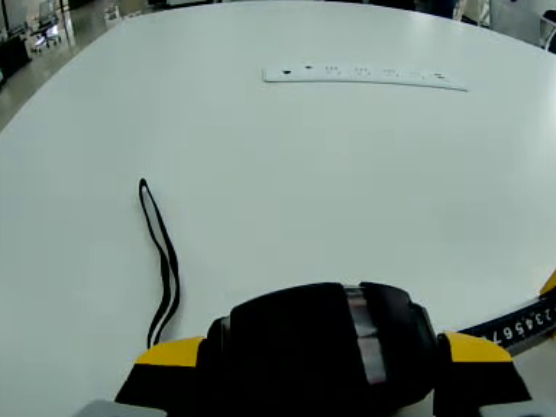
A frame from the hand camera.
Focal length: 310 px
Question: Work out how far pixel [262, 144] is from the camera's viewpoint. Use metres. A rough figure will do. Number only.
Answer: 0.26

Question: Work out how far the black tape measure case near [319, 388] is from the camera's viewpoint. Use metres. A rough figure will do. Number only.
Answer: 0.08

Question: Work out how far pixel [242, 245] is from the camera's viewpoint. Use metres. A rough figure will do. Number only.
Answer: 0.19

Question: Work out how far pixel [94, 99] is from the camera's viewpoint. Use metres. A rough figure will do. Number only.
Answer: 0.35

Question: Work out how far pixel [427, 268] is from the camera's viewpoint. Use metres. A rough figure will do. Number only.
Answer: 0.17

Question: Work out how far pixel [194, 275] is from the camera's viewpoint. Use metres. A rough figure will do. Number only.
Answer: 0.18

